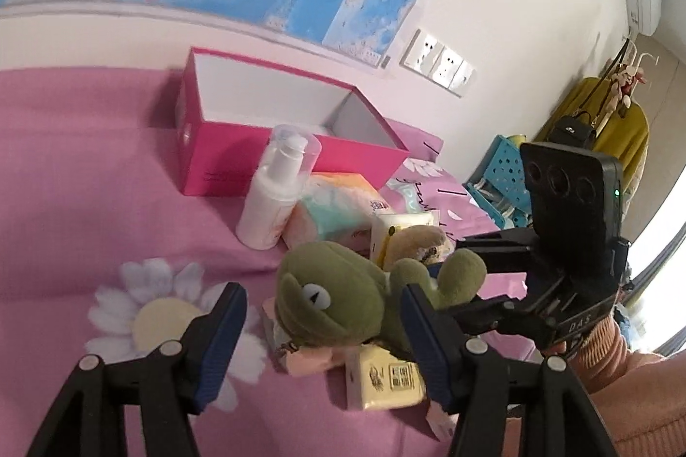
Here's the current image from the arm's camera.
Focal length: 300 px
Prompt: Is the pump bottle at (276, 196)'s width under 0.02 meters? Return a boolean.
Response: false

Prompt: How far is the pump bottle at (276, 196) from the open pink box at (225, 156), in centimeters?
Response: approx. 7.1 centimeters

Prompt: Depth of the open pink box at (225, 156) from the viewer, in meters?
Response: approx. 0.263 meters

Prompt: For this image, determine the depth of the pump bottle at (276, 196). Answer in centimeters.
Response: approx. 23.6 centimeters

